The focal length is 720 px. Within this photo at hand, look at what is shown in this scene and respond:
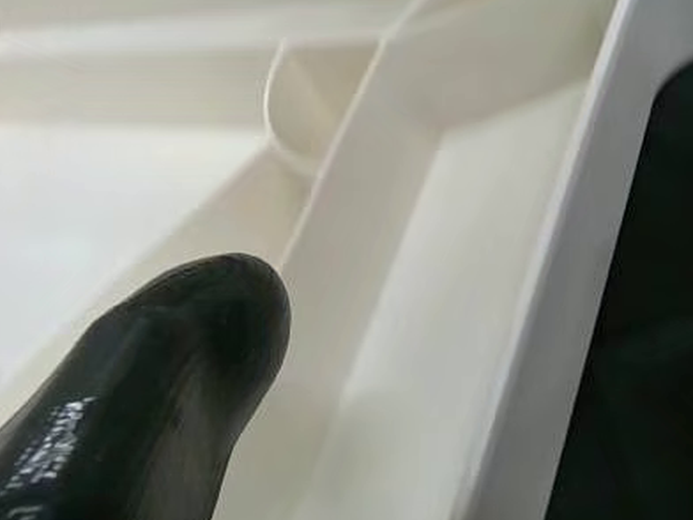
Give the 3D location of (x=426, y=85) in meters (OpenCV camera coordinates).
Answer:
(0.018, -0.040, 0.162)

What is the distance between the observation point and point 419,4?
166 mm

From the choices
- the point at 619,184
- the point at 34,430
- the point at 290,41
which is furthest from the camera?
the point at 290,41

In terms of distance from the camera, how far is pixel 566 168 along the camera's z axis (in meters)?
0.112

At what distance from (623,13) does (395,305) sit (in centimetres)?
7.2

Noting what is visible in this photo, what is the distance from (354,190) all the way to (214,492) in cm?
8.5

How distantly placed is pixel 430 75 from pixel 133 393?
116 mm

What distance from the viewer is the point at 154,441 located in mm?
65

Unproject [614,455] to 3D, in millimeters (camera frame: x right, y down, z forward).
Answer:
(48, 35, 127)

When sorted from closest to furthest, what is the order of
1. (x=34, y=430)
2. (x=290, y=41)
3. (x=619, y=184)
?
(x=34, y=430), (x=619, y=184), (x=290, y=41)

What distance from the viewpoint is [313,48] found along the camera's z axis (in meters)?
0.176

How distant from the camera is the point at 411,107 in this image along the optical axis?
0.530 feet

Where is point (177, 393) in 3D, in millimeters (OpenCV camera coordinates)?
(-16, 12, 70)

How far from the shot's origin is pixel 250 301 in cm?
9.6

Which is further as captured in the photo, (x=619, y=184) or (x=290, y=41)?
(x=290, y=41)

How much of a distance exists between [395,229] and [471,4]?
0.055m

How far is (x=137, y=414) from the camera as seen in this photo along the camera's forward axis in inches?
2.56

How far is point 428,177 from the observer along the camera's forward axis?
0.537ft

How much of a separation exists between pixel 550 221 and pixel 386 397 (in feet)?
0.177

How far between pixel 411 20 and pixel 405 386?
0.271 ft

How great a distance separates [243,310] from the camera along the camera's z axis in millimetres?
92
